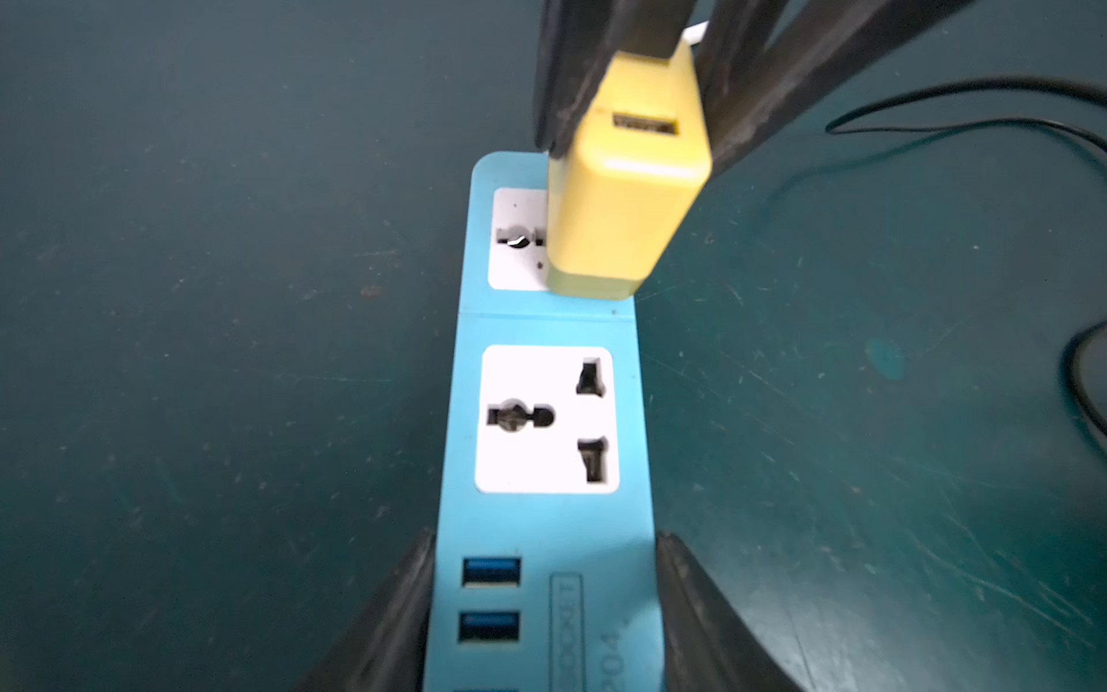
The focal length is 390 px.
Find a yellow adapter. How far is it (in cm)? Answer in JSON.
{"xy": [632, 171], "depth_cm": 6.7}
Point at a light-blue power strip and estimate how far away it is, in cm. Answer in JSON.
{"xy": [543, 604], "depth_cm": 7.7}
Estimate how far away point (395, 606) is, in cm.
6.9
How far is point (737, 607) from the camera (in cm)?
10.2
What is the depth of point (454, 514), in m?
0.082
